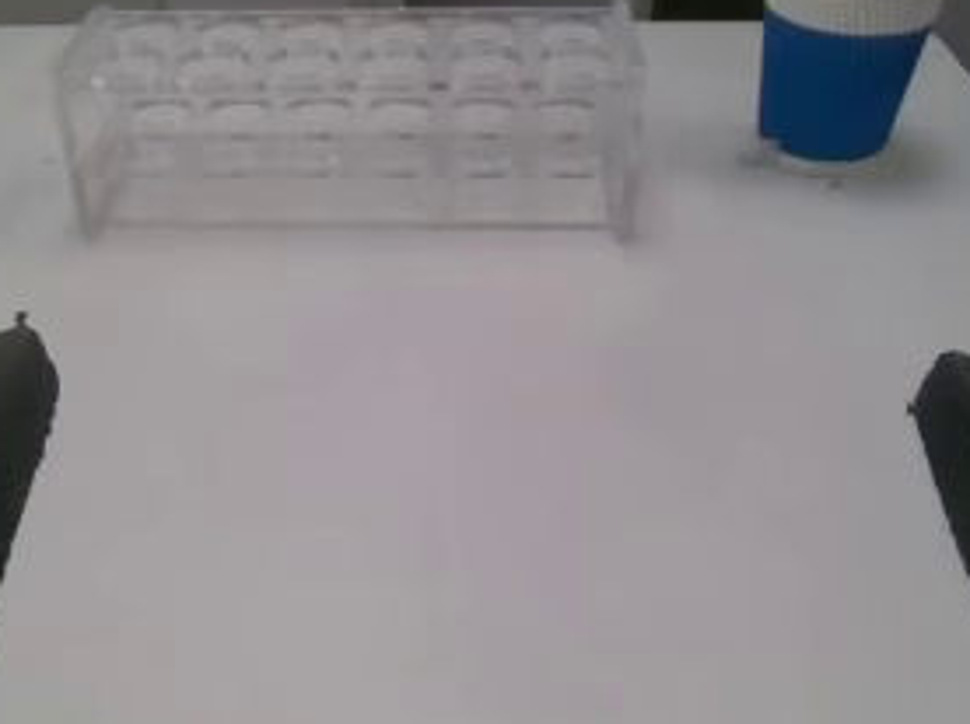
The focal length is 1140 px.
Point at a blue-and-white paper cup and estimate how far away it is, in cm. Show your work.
Location: (845, 26)
Opposite edges: (766, 45), (920, 55)
Apparent size = √((920 - 766)² + (55 - 45)²) = 154 px
Actual size ≈ 6.4 cm
Distance from the camera = focal length · actual size / apparent size = 1140 · 6.4 / 154 = 47.4 cm
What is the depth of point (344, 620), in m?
0.331
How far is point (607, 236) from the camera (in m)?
0.482
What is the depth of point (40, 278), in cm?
47.1
